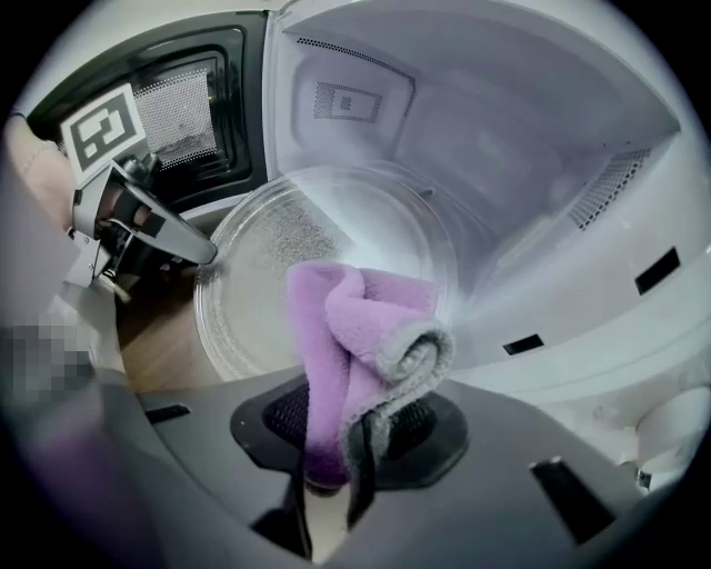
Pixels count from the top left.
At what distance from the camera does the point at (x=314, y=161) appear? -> Around 22.8 cm.
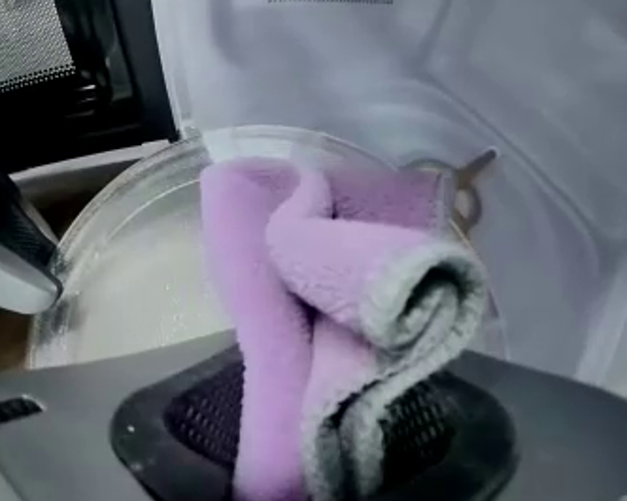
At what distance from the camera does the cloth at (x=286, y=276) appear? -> Around 7.9 cm.
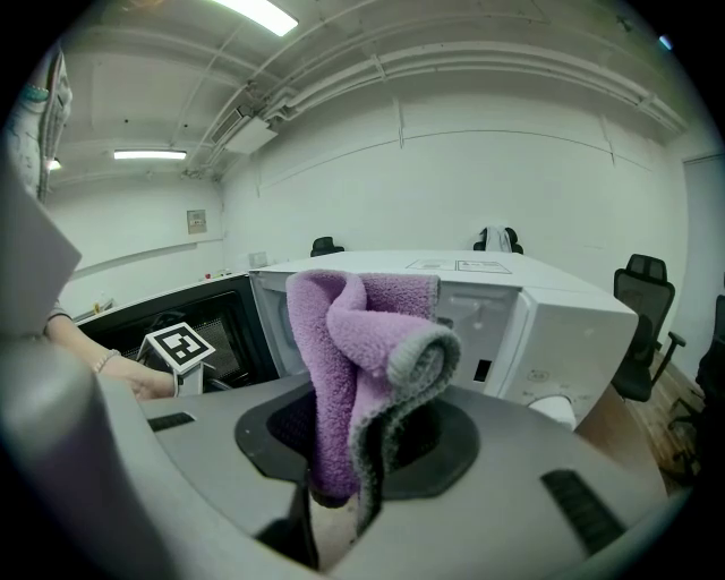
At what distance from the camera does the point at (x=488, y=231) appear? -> Around 128.7 cm.
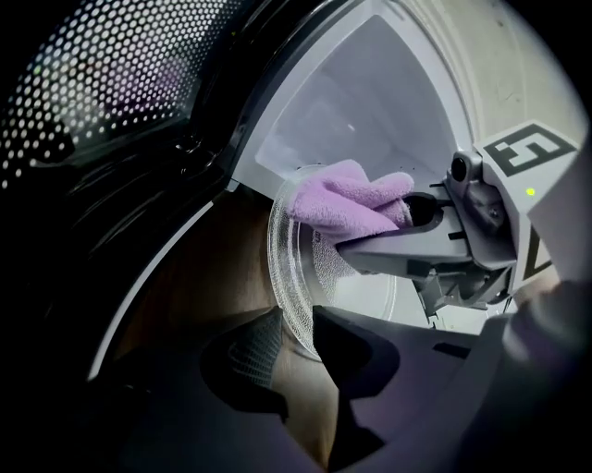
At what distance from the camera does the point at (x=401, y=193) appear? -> Around 9.0 cm.
